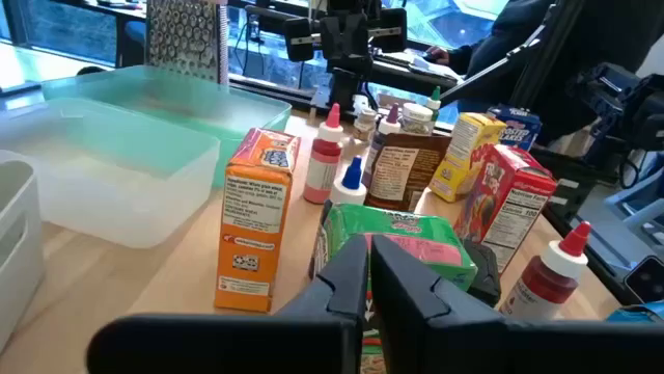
Prompt: Relative to the TCP, is the green packet at pixel column 420, row 233 off to the right?
Response: yes

Prompt: Project the fingertip-to-green packet at pixel column 420, row 233 vector onto the approach axis: how long is it? Tell me briefly.
Response: Around 57 millimetres to go.

